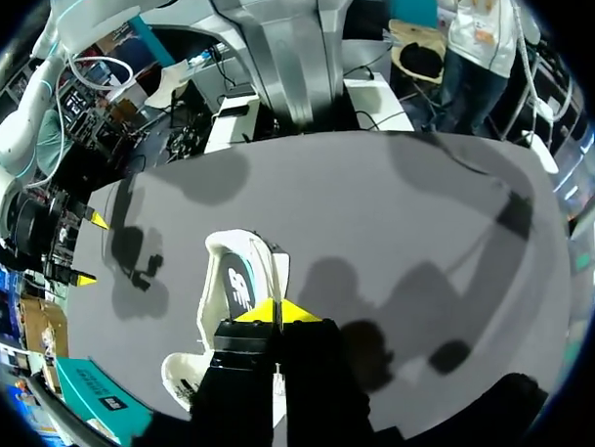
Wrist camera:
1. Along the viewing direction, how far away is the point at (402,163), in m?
The depth is 0.331 m.
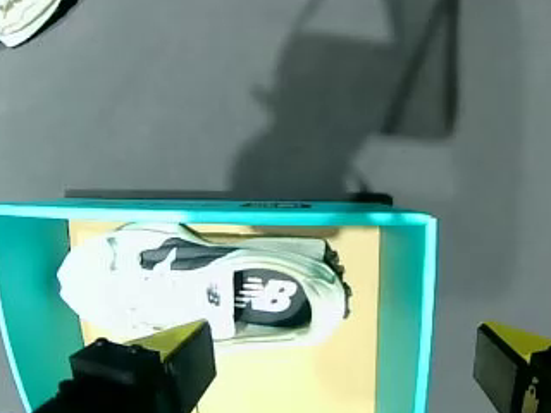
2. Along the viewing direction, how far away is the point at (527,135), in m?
The depth is 0.349 m.
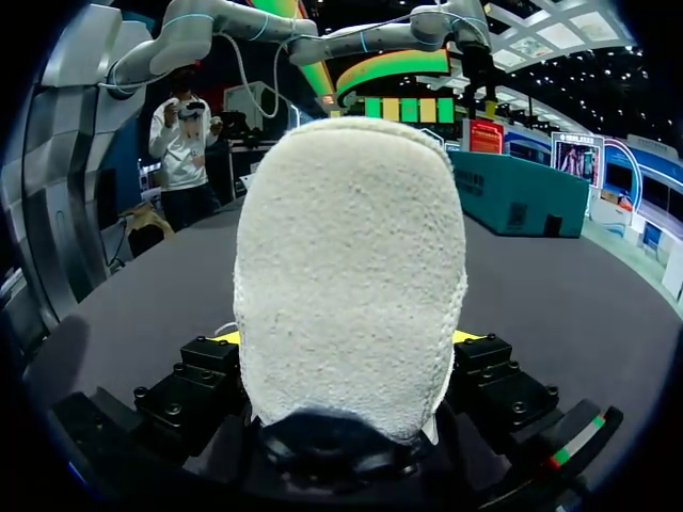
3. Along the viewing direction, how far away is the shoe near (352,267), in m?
The depth is 0.052 m.
